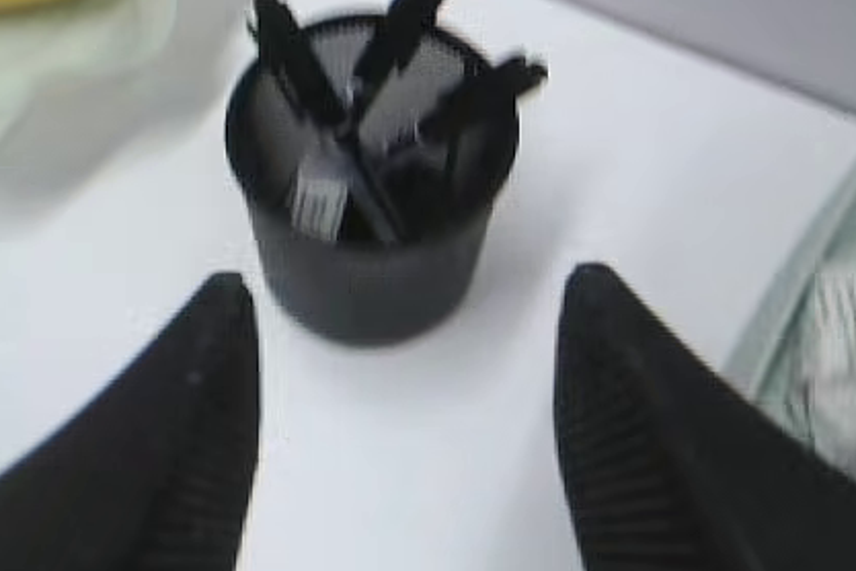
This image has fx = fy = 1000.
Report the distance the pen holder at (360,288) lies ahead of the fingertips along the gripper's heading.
15.5 centimeters

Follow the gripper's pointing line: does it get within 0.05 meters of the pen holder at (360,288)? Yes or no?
no

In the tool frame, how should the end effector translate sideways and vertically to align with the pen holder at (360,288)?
left by 1.4 centimeters, down by 9.2 centimeters

